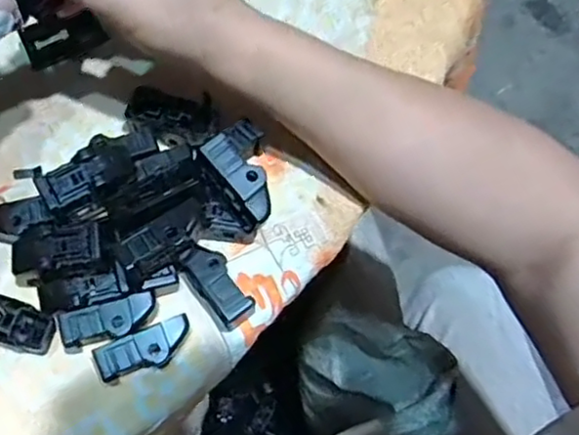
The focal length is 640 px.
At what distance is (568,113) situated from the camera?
4.608ft

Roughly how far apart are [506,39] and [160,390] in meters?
1.296

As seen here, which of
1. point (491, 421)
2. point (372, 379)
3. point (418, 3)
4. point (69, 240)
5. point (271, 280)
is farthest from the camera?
point (372, 379)

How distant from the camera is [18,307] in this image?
1.006 feet

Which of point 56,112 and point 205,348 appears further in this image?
point 56,112

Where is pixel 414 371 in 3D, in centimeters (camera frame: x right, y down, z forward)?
(12.0, 15.2, 63.7)

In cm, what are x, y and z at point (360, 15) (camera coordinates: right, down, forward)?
(4.1, -12.2, 40.3)

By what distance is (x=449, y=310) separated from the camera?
659 mm

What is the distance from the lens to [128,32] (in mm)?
288

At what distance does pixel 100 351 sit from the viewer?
11.65 inches

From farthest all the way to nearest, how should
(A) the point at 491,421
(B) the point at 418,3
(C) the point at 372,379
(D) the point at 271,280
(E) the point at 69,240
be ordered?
(C) the point at 372,379 > (A) the point at 491,421 > (B) the point at 418,3 > (D) the point at 271,280 > (E) the point at 69,240

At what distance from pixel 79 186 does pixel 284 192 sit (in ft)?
0.371

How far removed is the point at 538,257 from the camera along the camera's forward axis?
1.138 feet

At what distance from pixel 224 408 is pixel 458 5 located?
0.669 meters

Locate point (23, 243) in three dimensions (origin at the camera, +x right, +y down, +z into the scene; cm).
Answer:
(-13.2, 1.3, 30.1)

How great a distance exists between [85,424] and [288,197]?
0.527ft

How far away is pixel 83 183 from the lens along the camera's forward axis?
307 millimetres

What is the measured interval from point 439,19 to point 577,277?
0.574ft

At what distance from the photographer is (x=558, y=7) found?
1455 millimetres

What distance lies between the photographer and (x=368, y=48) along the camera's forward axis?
40.3 cm

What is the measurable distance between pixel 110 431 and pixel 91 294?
0.069 meters

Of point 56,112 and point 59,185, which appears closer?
point 59,185

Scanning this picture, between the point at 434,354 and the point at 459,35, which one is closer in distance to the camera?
the point at 459,35
